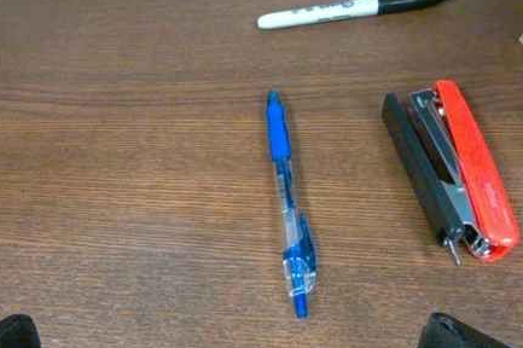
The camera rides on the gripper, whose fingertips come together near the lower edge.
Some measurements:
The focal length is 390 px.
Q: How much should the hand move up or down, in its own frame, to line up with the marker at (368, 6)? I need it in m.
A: Up: 0.070 m.
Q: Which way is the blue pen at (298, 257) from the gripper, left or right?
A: Right.
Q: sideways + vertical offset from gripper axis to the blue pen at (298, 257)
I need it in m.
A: Right: 0.033 m, down: 0.041 m.
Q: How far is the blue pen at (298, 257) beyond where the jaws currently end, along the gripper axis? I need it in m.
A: 0.089 m.
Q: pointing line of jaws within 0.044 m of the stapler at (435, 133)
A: Nope.
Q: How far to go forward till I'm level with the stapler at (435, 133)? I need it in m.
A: 0.130 m.
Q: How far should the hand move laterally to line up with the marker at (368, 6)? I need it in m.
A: Right: 0.097 m.
